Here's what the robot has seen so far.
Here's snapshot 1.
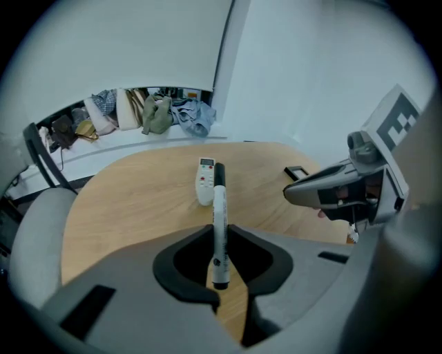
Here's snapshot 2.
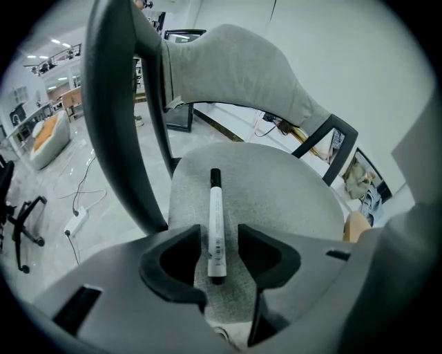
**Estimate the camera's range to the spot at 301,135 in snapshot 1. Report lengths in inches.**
42.7

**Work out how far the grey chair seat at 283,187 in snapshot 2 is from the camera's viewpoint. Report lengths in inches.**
7.4

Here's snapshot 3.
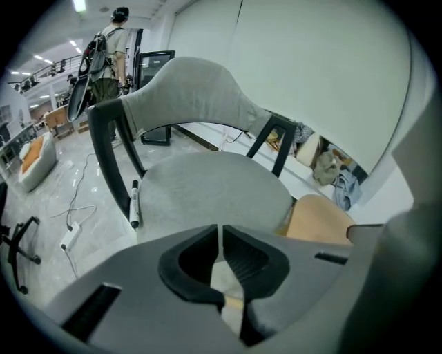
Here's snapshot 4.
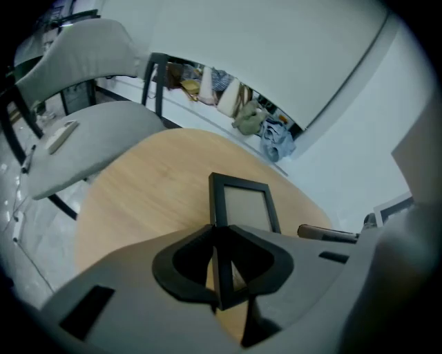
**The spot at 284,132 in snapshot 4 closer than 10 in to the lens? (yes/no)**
no

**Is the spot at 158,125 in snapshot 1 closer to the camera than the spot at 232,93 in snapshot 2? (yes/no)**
no

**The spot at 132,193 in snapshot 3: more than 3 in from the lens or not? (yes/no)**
yes

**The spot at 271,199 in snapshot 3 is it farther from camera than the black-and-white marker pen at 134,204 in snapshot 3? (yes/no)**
yes

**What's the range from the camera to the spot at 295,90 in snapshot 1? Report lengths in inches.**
30.7

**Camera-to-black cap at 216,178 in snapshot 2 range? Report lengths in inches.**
6.1

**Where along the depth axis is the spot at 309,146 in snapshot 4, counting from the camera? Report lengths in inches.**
24.3

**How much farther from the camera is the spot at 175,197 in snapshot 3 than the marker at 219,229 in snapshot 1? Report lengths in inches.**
4.3

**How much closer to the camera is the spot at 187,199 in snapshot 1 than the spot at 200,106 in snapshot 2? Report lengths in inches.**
48.7

